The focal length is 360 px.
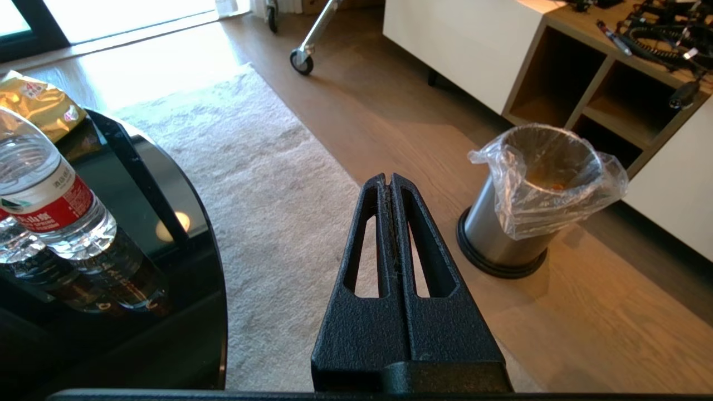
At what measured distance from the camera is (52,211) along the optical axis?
33.8 centimetres

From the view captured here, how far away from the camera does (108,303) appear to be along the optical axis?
1.200 feet

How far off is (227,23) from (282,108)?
2.428 ft

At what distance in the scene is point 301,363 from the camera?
2.488 ft

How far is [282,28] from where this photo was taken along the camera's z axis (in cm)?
166.7

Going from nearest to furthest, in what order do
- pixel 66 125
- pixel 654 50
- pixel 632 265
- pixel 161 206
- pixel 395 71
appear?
pixel 161 206 < pixel 66 125 < pixel 654 50 < pixel 632 265 < pixel 395 71

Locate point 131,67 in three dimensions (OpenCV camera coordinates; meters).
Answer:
(-0.904, -0.573, 1.452)

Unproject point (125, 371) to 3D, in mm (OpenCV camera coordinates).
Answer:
(-207, 145, 324)

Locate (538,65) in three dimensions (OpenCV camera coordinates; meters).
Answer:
(0.496, -0.391, 0.986)

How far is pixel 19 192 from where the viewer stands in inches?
12.26

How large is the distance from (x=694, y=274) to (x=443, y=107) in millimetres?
860

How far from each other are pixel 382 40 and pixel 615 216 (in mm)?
1151

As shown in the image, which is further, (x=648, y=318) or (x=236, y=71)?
(x=236, y=71)

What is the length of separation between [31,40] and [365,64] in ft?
4.476

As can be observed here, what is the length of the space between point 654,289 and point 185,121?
1.442 meters

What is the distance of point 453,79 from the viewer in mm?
1222

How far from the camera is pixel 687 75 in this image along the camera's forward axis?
0.694m

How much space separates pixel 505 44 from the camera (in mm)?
989

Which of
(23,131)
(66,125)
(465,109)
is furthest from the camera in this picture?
(465,109)

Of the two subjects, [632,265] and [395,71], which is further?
[395,71]

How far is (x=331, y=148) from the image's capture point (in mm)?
1173

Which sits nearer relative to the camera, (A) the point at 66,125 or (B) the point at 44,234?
(B) the point at 44,234

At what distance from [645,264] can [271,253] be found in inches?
37.60
